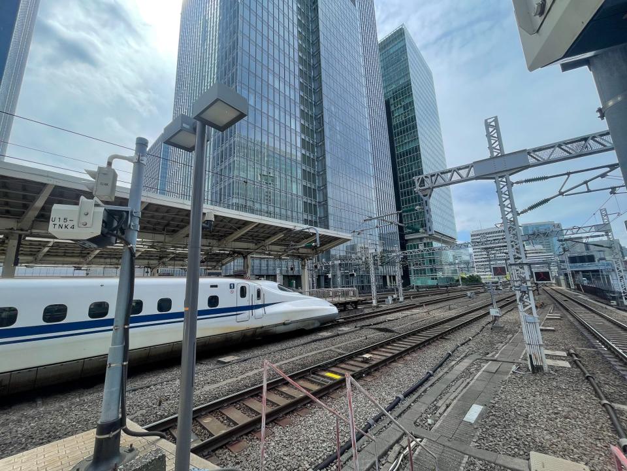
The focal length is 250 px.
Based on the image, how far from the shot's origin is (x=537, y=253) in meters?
69.7

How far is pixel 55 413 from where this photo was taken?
6.14m

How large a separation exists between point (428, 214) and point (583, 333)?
1168cm

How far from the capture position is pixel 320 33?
2596 inches

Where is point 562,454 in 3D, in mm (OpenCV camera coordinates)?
(4218, 3709, 4289)

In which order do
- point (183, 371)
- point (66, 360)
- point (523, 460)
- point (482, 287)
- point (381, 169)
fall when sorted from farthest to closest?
1. point (381, 169)
2. point (482, 287)
3. point (66, 360)
4. point (523, 460)
5. point (183, 371)

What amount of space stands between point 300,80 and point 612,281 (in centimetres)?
6234

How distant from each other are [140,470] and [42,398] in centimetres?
687

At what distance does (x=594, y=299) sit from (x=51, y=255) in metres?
59.4

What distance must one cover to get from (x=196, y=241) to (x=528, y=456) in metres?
6.44

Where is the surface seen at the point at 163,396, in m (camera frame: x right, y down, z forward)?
(-4.05, 4.35, 6.85)

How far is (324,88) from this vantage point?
62.0 meters

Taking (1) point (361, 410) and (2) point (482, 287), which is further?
(2) point (482, 287)

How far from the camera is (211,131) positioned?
49062 mm

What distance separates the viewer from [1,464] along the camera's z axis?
11.9 feet

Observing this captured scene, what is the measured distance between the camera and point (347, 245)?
54531mm

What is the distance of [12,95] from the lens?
242 ft

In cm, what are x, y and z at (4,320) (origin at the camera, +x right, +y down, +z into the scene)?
(-798, 219, 655)

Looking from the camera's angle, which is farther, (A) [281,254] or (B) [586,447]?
(A) [281,254]

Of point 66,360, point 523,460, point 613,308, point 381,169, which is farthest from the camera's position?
point 381,169

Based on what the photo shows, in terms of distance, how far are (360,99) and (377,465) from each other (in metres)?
84.1

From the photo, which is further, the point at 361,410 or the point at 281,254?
the point at 281,254

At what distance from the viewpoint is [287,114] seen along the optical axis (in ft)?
171
